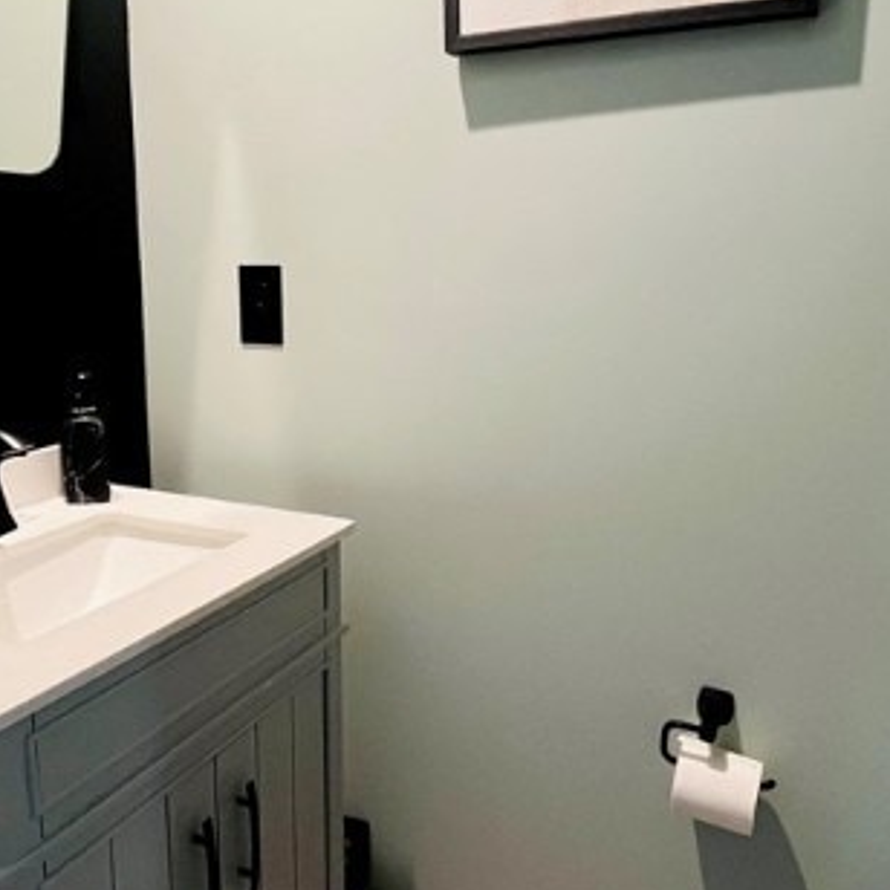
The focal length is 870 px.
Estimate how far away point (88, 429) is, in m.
1.379
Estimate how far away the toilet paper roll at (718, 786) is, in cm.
116.8
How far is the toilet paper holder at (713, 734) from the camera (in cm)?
122.5
